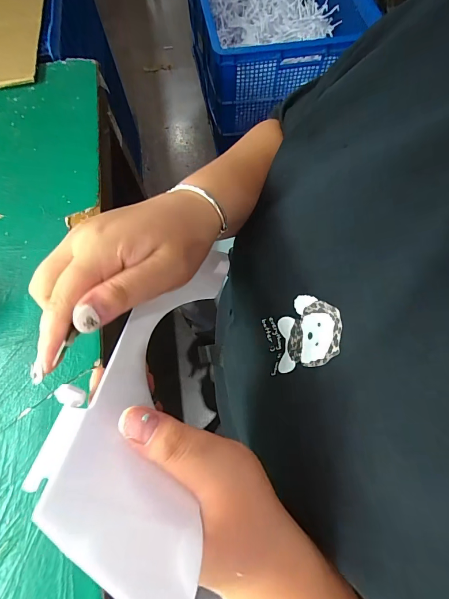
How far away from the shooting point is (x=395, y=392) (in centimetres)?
18.7

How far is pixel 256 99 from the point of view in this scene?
1.093 metres

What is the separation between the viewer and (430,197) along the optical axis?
175 millimetres

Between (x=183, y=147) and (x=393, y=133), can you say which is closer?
(x=393, y=133)

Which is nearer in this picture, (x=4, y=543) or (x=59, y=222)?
(x=4, y=543)

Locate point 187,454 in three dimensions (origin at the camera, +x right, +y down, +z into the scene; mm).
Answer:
(-17, 69, 168)

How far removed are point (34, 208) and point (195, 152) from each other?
3.446 feet

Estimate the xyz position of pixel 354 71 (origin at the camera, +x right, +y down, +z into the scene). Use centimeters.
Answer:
(9.1, -16.0, 21.2)

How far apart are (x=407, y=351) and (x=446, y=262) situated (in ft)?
0.171

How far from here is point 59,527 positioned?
0.471 ft

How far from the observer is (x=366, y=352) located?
0.662 feet

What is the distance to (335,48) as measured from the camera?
37.34 inches

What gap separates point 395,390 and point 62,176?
1.643 ft

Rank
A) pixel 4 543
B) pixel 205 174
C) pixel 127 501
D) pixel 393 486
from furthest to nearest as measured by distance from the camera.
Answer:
pixel 4 543 → pixel 205 174 → pixel 393 486 → pixel 127 501

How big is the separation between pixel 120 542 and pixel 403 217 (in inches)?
8.06

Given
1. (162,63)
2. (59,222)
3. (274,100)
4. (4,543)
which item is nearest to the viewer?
(4,543)

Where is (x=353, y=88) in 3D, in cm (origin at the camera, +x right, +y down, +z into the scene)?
(9.1, -14.9, 21.5)

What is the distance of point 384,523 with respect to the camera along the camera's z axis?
18.7 cm

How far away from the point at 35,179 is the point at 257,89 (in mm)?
876

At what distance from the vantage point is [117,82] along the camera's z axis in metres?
1.273

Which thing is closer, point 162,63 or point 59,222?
point 59,222

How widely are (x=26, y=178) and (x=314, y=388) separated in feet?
1.612

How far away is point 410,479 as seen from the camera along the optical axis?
176mm
